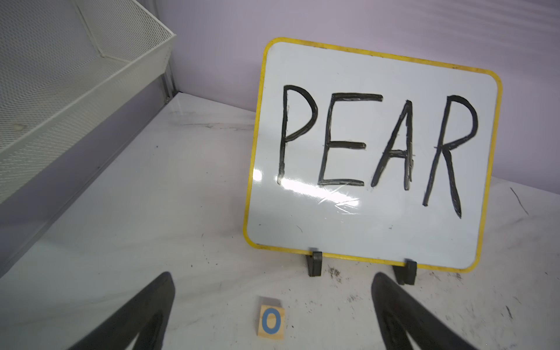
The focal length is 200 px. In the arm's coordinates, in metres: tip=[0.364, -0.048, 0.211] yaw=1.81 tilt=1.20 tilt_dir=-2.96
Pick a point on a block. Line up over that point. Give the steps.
Block: at (271, 328)
Going straight down, the gripper lands at: (251, 328)
Offset right in the picture ≈ 0.022 m
Offset up in the picture ≈ -0.001 m
Picture right, in the arm's axes = (cos(yaw), sin(yaw)) = (cos(1.81), sin(1.81)) = (-0.237, 0.972)
Picture up, in the arm's axes = (-sin(yaw), cos(yaw)) = (-0.972, -0.237)
Move = offset right × picture right + offset up × picture up = 0.022 × (-0.237, 0.972) + (-0.001) × (-0.972, -0.237) = (-0.004, 0.022) m
Target = tip + move = (0.364, -0.048) + (-0.004, 0.022) = (0.360, -0.026) m
Length of the move = √((-0.004)² + 0.022²) = 0.022 m
Lined up already (within 0.02 m)? 0.022 ≥ 0.02, so no
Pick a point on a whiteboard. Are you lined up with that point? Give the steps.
Whiteboard: at (353, 193)
Going straight down, the gripper lands at: (251, 328)
Offset right in the picture ≈ 0.129 m
Offset up in the picture ≈ 0.139 m
Picture right, in the arm's axes = (cos(yaw), sin(yaw)) = (cos(1.81), sin(1.81)) = (-0.237, 0.972)
Picture up, in the arm's axes = (-sin(yaw), cos(yaw)) = (-0.972, -0.237)
Move = offset right × picture right + offset up × picture up = 0.129 × (-0.237, 0.972) + 0.139 × (-0.972, -0.237) = (-0.166, 0.092) m
Target = tip + move = (0.364, -0.048) + (-0.166, 0.092) = (0.198, 0.044) m
Length of the move = √((-0.166)² + 0.092²) = 0.190 m
Lined up (within 0.02 m)? 0.190 ≥ 0.02, so no
